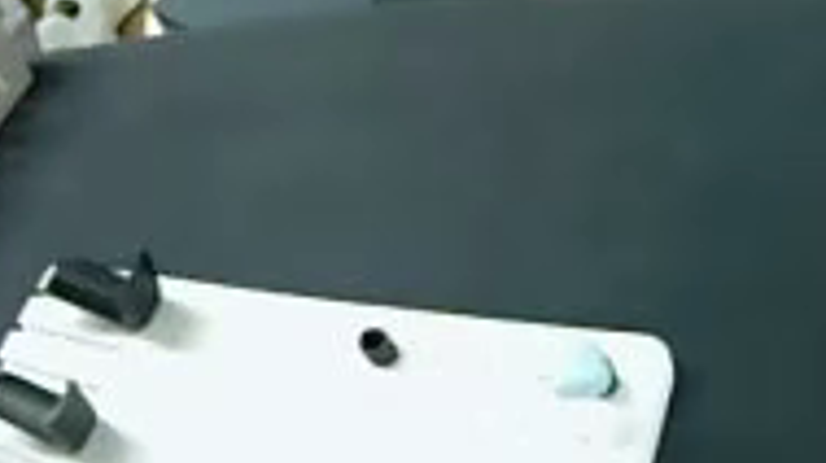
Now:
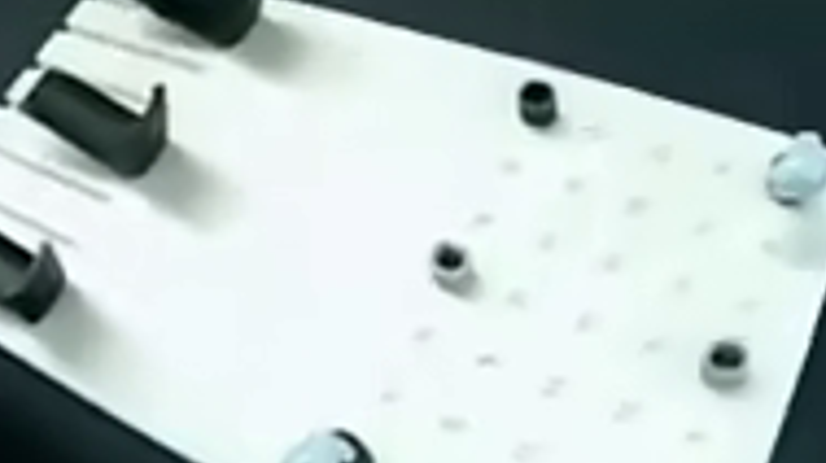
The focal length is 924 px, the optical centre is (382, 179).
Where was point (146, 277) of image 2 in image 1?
out of view
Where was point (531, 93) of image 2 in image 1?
[369, 339]
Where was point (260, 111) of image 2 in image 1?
[161, 385]
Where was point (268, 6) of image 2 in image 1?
[167, 289]
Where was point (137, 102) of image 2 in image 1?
[61, 393]
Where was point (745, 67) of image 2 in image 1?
[570, 269]
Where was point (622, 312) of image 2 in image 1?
out of view
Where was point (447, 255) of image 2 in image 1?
out of view
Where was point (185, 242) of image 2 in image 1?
out of view
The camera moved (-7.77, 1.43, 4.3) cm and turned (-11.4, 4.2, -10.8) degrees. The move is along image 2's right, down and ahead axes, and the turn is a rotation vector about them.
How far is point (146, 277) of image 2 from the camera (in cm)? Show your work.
Same point in image 1: out of view, so can't triangulate
Estimated depth: about 28.3 cm
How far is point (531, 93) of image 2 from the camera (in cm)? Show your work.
Same point in image 1: (369, 339)
Lens distortion: small
Without the rotation = (369, 339) rotated by (11.4, -4.2, 10.8) degrees = (290, 143)
Shift in x = 290 - 531 = -241 px
Pixels from centre = 290 - 382 = -92 px
Depth = (focal length * move right - pixels from centre * move ahead) / shift = (924 * (-7.77) - (-92) * 4.3) / (-241) = (-7179.48 - (-395.6)) / (-241) = -6783.88 / (-241) = 28.1 cm
